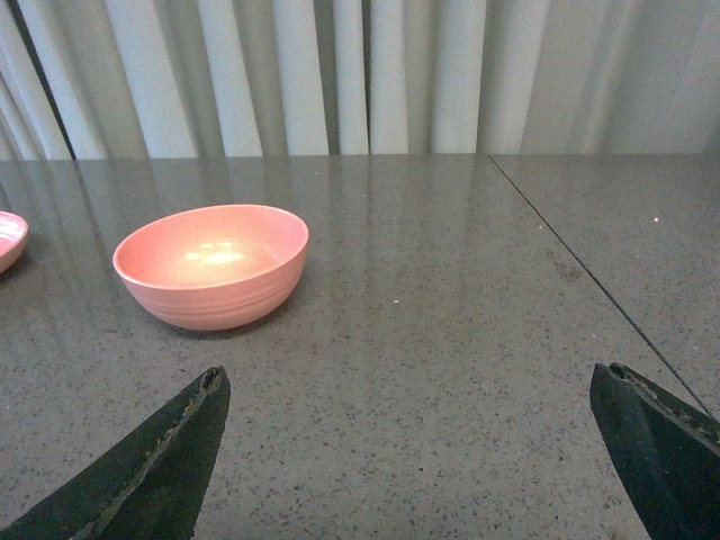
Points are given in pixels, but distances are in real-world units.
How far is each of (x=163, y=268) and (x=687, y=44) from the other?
2.520ft

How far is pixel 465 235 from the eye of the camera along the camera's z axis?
45.3cm

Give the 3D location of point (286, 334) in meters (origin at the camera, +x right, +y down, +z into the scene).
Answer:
(-0.053, 0.042, 0.318)

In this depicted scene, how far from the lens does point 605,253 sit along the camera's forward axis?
416 mm

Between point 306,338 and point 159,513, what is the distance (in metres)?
0.24

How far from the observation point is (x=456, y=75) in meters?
0.66

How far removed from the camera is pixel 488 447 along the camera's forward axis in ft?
0.76

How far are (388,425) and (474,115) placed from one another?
0.58 meters

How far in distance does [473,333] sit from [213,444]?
0.25 metres

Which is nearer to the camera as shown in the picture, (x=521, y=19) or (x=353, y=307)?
(x=353, y=307)

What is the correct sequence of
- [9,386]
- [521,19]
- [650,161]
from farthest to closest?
1. [650,161]
2. [521,19]
3. [9,386]

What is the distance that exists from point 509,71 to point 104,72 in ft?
2.02

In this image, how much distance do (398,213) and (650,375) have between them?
29.8cm

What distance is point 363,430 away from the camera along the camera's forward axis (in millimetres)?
244

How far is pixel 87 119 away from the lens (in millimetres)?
700

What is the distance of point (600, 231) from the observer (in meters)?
0.46

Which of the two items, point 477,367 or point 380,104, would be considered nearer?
point 477,367

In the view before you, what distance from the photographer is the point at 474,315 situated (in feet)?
1.10

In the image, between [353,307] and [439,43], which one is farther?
[439,43]

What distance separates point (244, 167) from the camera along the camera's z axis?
0.67m

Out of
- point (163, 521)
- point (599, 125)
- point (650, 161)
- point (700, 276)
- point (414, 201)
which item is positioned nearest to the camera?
point (163, 521)

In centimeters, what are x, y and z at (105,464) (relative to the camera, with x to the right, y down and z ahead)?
(-4.0, 3.0, 6.9)

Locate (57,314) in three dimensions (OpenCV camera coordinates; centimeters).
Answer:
(-23.3, 3.0, 34.1)
